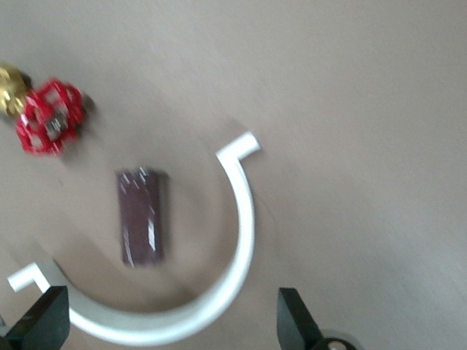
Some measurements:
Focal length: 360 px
**which way must the curved white plastic bracket travel sideways to end up centred in the photo?**
right

**From the wrist camera's view, toward which side should the brown capacitor be moved to get in line with the gripper?**
right

**moving the gripper 3 cm forward: do the fingertips end up past the curved white plastic bracket? Return a boolean.**
false

